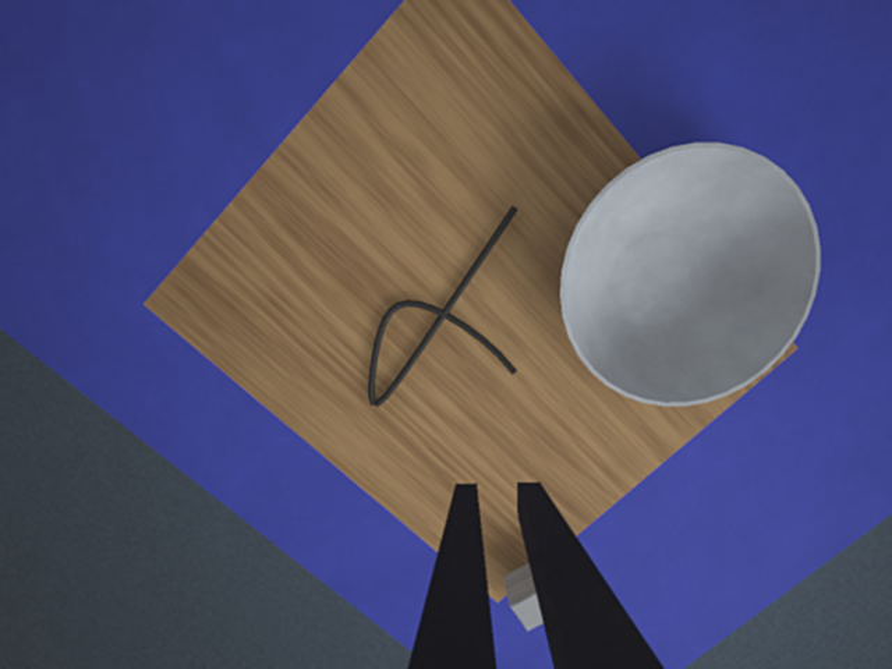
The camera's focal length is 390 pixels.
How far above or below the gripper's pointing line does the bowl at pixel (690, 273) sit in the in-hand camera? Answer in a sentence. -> In the eye-in-hand camera, the up/down gap between the gripper's aim and the bowl is 45 millimetres up.
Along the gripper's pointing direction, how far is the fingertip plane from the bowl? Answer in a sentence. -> The forward offset of the bowl from the gripper's fingertips along the approach axis is 226 millimetres.
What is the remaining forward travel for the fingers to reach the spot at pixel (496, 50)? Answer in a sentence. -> Along the tool axis, the spot at pixel (496, 50) sits beyond the tool tip by 226 millimetres.
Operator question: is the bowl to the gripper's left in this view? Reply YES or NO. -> NO
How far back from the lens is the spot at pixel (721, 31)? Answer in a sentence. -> The depth at the spot at pixel (721, 31) is 282 millimetres.
